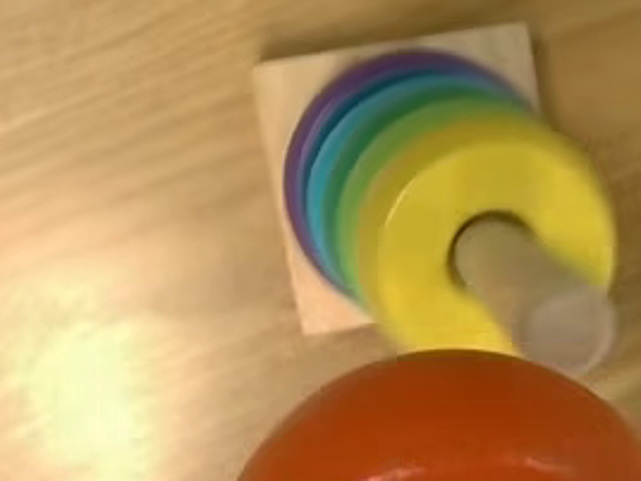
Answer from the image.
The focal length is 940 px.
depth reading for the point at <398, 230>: 175 millimetres.
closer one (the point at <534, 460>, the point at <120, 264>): The point at <534, 460>.
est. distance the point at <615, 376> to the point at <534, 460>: 259 millimetres.
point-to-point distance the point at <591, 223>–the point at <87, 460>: 206 millimetres.
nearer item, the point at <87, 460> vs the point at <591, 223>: The point at <591, 223>.
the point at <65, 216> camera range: 303 millimetres.
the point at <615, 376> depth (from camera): 319 millimetres.
